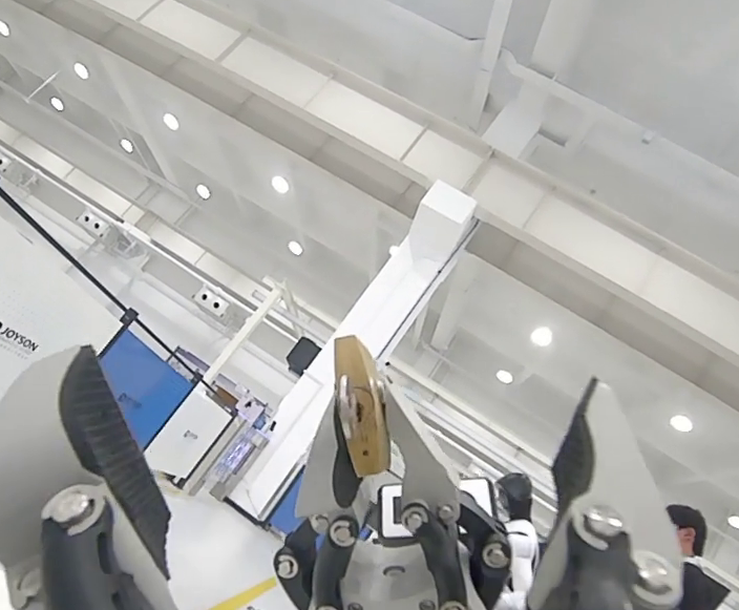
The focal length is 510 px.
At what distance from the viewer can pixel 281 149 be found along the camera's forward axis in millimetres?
6286

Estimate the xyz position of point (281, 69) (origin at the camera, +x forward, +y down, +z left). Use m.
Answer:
(6.000, -2.640, 0.991)

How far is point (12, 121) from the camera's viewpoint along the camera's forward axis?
773.4cm

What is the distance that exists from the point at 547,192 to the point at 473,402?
3206 mm

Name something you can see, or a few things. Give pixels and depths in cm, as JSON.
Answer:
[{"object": "lock", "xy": [360, 423], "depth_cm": 18.5}]

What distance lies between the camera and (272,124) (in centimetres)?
633.0

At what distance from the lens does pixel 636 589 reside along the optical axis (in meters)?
0.079

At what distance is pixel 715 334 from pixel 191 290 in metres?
6.524

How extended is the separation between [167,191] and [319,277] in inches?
107.72

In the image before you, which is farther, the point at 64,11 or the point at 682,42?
the point at 64,11

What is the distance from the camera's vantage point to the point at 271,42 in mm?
6134

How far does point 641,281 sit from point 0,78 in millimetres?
9316

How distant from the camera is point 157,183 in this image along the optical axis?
7.948 m

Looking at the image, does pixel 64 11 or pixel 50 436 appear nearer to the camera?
pixel 50 436

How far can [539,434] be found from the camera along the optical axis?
707.3 cm

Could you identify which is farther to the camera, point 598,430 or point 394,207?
point 394,207

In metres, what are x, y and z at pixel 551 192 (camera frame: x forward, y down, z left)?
(5.269, -1.133, -1.849)

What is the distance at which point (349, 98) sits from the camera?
5.843 metres
